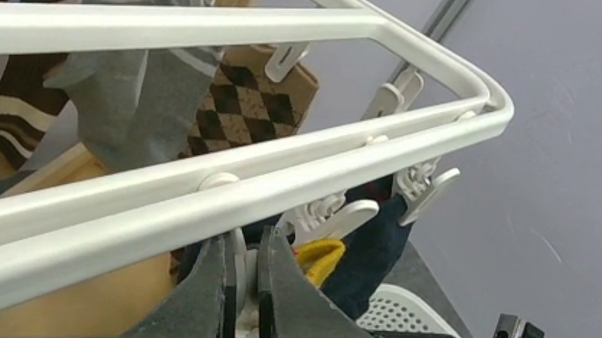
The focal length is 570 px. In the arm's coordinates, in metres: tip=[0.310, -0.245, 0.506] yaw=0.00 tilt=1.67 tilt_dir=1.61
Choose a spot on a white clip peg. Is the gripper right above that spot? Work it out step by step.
White clip peg: at (290, 53)
Where the gripper would land: (252, 242)
Error right in the image ≈ 0.044 m
Error up in the image ≈ 0.202 m
Image right, in the arm's axes = (cos(yaw), sin(yaw)) = (cos(0.00), sin(0.00)) = (1.000, 0.000)
Image up, in the arm's axes = (-sin(yaw), cos(yaw)) = (0.000, 1.000)
Move = error right × image right + error up × image up = 0.044 × (1.000, 0.000) + 0.202 × (0.000, 1.000) = (0.044, 0.202) m
Target = tip + move = (0.310, -0.245) + (0.044, 0.202) = (0.354, -0.043) m
Distance to move = √(0.044² + 0.202²) = 0.207 m
Lined up (within 0.02 m)? 0.207 ≥ 0.02, so no
